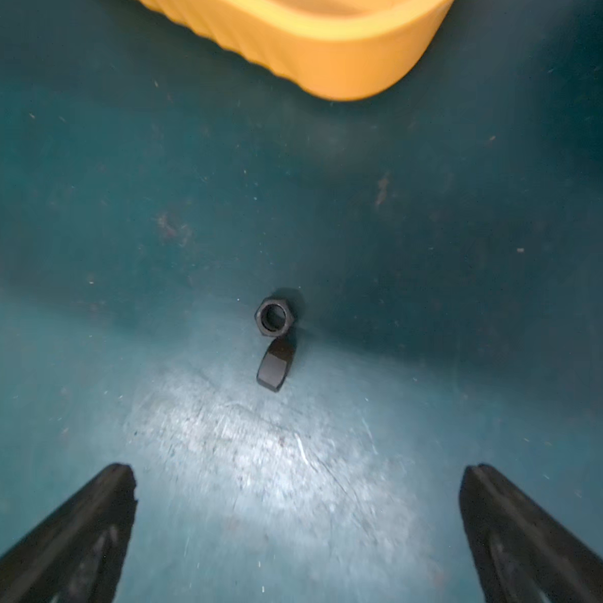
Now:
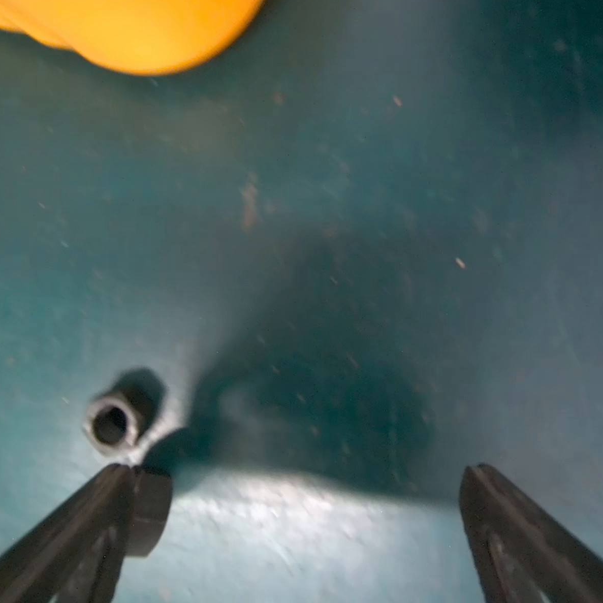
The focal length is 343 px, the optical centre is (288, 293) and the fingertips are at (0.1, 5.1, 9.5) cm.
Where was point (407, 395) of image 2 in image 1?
[470, 333]
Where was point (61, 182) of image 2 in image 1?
[259, 159]
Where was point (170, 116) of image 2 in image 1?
[338, 127]
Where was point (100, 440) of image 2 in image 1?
[264, 326]
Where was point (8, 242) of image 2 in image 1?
[218, 191]
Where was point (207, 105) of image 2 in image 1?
[364, 123]
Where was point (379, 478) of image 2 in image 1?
[442, 384]
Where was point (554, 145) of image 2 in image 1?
[597, 181]
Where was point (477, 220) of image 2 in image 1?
[536, 223]
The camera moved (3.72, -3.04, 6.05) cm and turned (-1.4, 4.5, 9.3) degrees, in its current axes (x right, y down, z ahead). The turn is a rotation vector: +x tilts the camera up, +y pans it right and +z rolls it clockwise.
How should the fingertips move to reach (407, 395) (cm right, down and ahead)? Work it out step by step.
In image 1: (470, 333)
Lens distortion: small
Corrected for the turn = (470, 333) rotated by (1.4, -4.5, -9.3) degrees = (440, 297)
Parallax in y = 297 - 395 = -98 px
Pixels from centre = 297 - 293 = 4 px
Depth = (focal length * move down - pixels from centre * move ahead) / parallax = (343 * (-3.04) - 4 * 6.05) / (-98) = (-1042.72 - 24.2) / (-98) = -1066.92 / (-98) = 10.9 cm
Right of the camera: about 3.8 cm
Down from the camera: about 3.0 cm
Offset = (right, down, depth) - fingertips = (3.8, 3.0, 10.9) - (0.1, 5.1, 9.5) = (3.7, -2.1, 1.4) cm
Would closing now pinch that exact spot? no
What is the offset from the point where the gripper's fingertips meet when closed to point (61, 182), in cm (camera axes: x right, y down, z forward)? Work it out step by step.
In image 1: (259, 159)
Lens distortion: small
Corrected for the turn = (259, 159) rotated by (1.4, -4.5, -9.3) degrees = (209, 156)
Parallax in x = 209 - 61 = 148 px
Pixels from centre = 209 - 288 = -79 px
Depth = (focal length * move right - pixels from centre * move ahead) / parallax = (343 * 3.72 - (-79) * 6.05) / 148 = (1275.96 - (-477.95)) / 148 = 1753.91 / 148 = 11.9 cm
Right of the camera: about -7.9 cm
Down from the camera: about -3.6 cm
Offset = (right, down, depth) - fingertips = (-7.9, -3.6, 11.9) - (0.1, 5.1, 9.5) = (-8.0, -8.7, 2.4) cm
Would closing now pinch that exact spot? no
